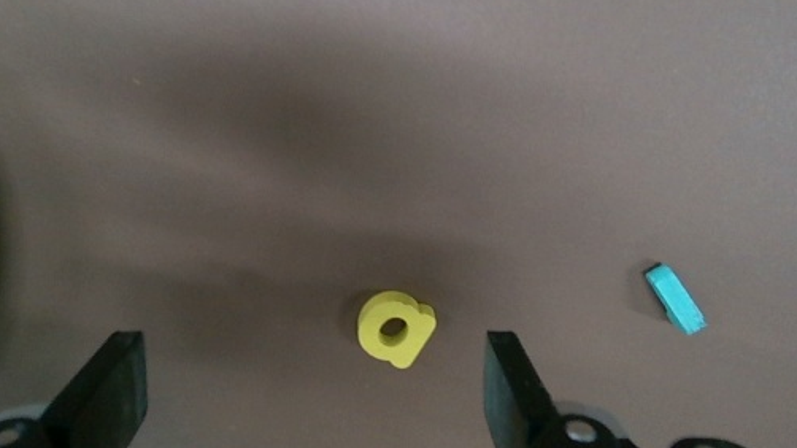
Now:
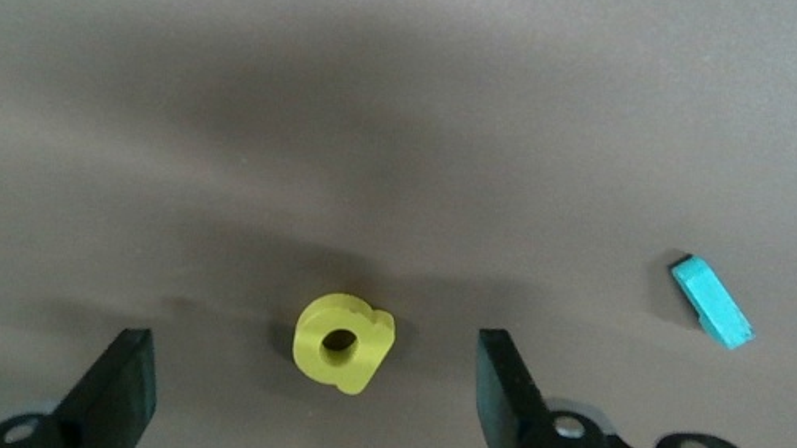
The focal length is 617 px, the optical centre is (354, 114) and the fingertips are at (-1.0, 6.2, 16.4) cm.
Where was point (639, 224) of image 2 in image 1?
[617, 236]
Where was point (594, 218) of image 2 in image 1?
[584, 233]
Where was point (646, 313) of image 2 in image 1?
[626, 308]
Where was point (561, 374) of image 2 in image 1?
[558, 353]
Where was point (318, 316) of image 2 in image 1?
[377, 308]
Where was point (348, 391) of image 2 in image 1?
[399, 366]
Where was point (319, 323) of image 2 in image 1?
[378, 313]
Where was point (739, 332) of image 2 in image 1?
[695, 322]
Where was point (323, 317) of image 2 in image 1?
[382, 309]
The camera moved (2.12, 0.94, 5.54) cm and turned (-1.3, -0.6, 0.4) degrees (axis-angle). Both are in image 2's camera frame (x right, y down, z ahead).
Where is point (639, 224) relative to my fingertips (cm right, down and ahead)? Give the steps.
Match in image 1: (617, 236)
Lens distortion: small, but the parallax is too slight for a reliable depth
Depth ≈ 17.1 cm
Right of the camera = (x - centre x) * depth / focal length = (639 - 354) * 17.1 / 617 = 7.9 cm
Down from the camera = (y - centre y) * depth / focal length = (224 - 114) * 17.1 / 617 = 3.0 cm
From the fingertips = (right, down, depth) - fingertips = (7.9, 3.0, 17.1) - (-1.0, 6.2, 16.4) = (8.9, -3.2, 0.7) cm
Would closing now pinch that exact spot? no
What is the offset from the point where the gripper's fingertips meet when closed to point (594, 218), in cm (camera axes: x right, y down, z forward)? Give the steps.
Match in image 1: (584, 233)
Lens distortion: small
Without the rotation = (584, 233) rotated by (1.3, 0.6, -0.4) degrees = (591, 217)
Shift in x = 591 - 594 = -3 px, too small to triangulate
Depth ≈ 17.0 cm
Right of the camera = (x - centre x) * depth / focal length = (594 - 354) * 17.0 / 617 = 6.6 cm
Down from the camera = (y - centre y) * depth / focal length = (218 - 114) * 17.0 / 617 = 2.9 cm
From the fingertips = (right, down, depth) - fingertips = (6.6, 2.9, 17.0) - (-1.0, 6.2, 16.4) = (7.6, -3.3, 0.6) cm
Would closing now pinch that exact spot? no
